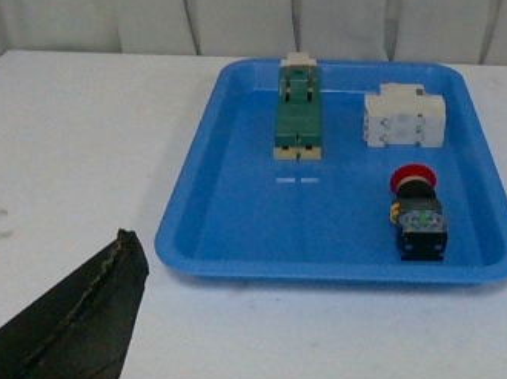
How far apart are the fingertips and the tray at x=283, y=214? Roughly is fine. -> Roughly 41 cm.
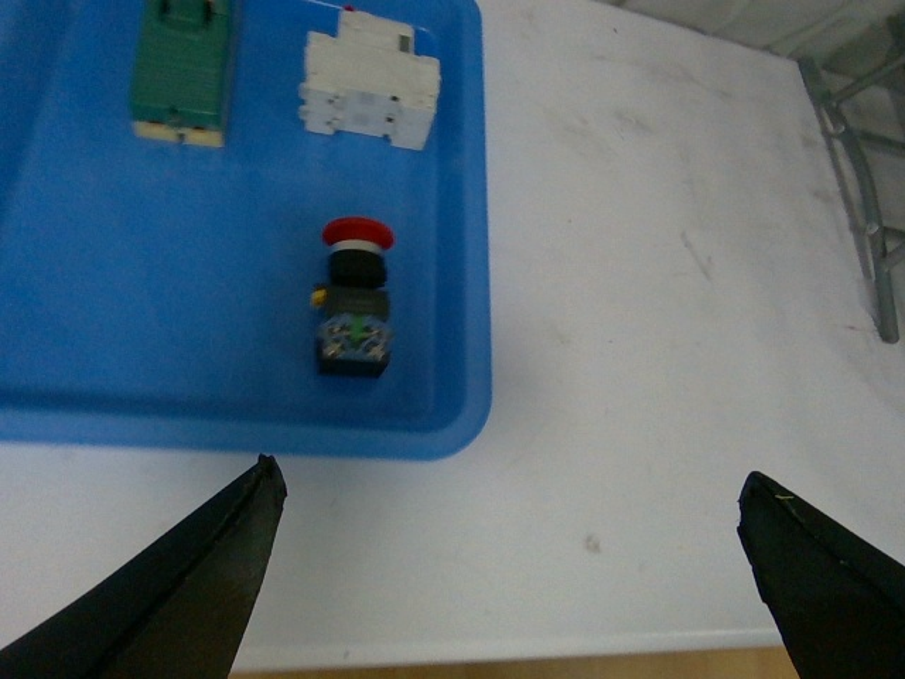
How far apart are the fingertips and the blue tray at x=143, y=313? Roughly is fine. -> Roughly 24 cm.
